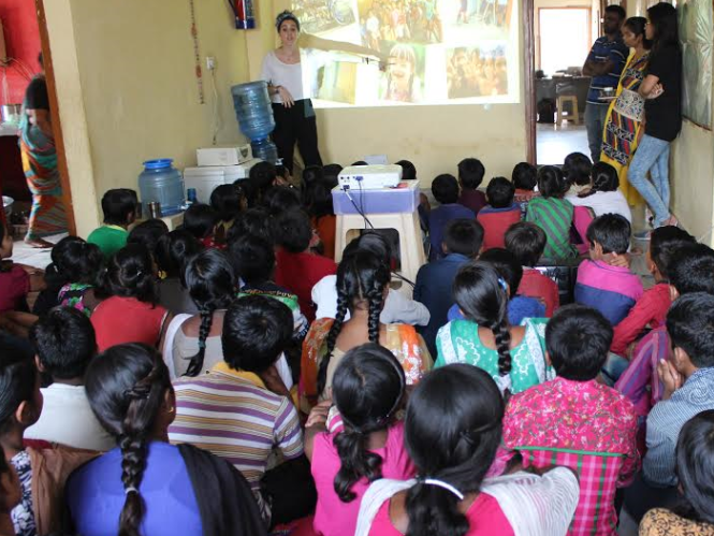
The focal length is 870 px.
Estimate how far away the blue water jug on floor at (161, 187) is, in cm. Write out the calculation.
Endpoints: (161, 158), (161, 216)
Actual size ≈ 32.0 cm
Size in the image = 216 - 158 = 58 px
Distance = focal length × actual size / size in the image = 870 × 32.0 / 58 = 480.0 cm
